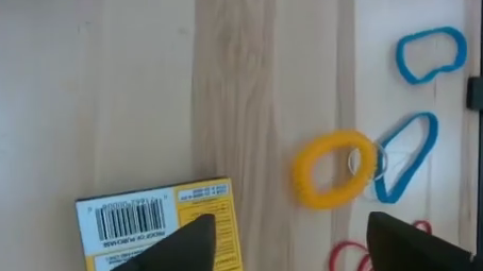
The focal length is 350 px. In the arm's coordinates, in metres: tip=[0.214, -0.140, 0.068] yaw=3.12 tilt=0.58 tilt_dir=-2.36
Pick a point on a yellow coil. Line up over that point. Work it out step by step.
Yellow coil: pixel (344, 138)
Spot straight below the gripper: (228, 213)
Gap right in the image ≈ 0.073 m
Gap up in the image ≈ 0.043 m
Image right, in the arm's axes = (cos(yaw), sin(yaw)) = (cos(3.12), sin(3.12)) = (-1.000, 0.022)
Image up, in the arm's axes = (-sin(yaw), cos(yaw)) = (-0.022, -1.000)
Move = gap right × image right + gap up × image up = 0.073 × (-1.000, 0.022) + 0.043 × (-0.022, -1.000) = (-0.074, -0.041) m
New position = tip + move = (0.214, -0.140) + (-0.074, -0.041) = (0.140, -0.181) m
Length of the move = √((-0.074)² + (-0.041)²) = 0.085 m
Lined up already (within 0.02 m)? 0.085 ≥ 0.02, so no
